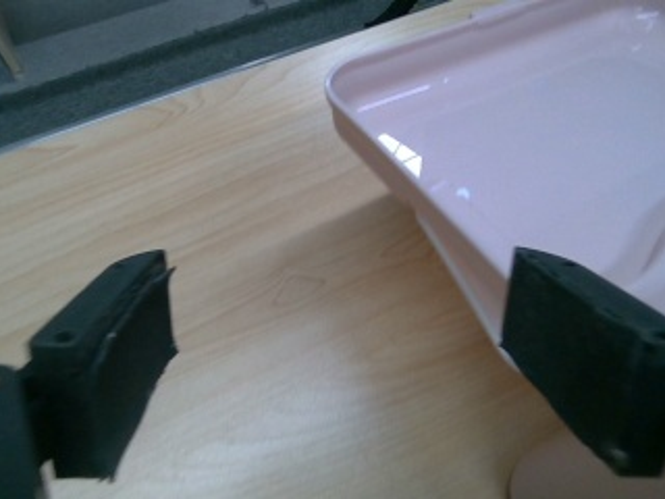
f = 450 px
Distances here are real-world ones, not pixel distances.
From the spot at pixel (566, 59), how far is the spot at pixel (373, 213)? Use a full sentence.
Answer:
The spot at pixel (373, 213) lies at a distance from the spot at pixel (566, 59) of about 12.8 cm.
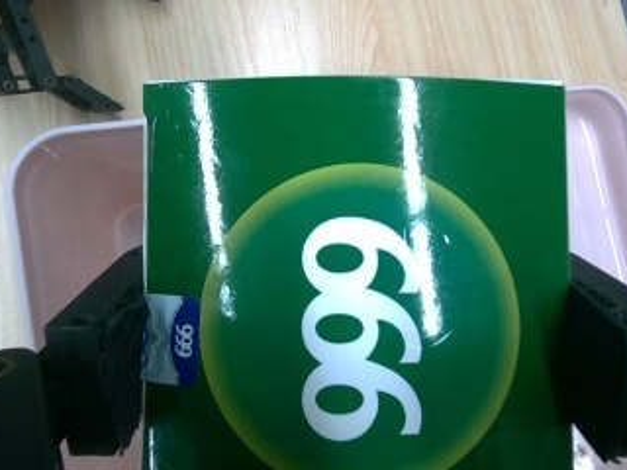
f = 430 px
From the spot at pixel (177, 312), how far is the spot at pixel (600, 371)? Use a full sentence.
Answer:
The spot at pixel (600, 371) lies at a distance from the spot at pixel (177, 312) of about 7.2 cm.
